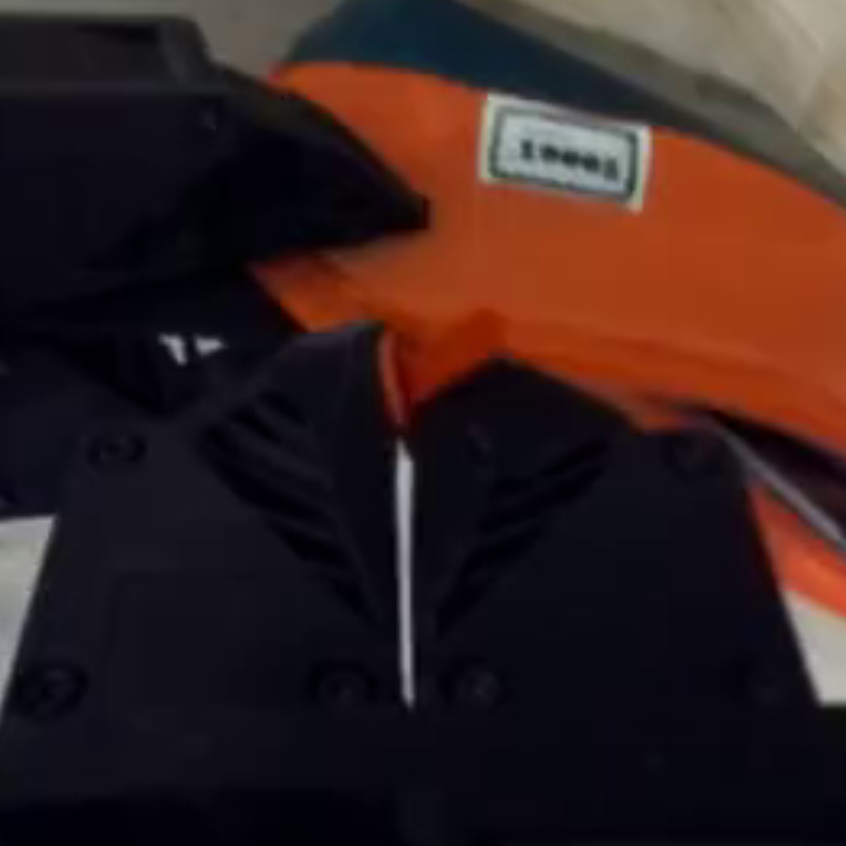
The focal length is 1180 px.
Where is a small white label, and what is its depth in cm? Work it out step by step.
Location: (573, 153)
Edges: (483, 136), (648, 166)
Apparent size = sqrt((648 - 483)^2 + (166 - 136)^2) = 168 px
Actual size ≈ 3.7 cm
Distance = focal length * actual size / apparent size = 1180 * 3.7 / 168 = 26.0 cm
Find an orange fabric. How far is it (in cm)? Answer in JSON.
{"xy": [724, 298], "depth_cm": 24.4}
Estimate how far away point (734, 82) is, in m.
0.295
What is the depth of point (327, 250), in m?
0.226
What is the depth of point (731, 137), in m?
0.303
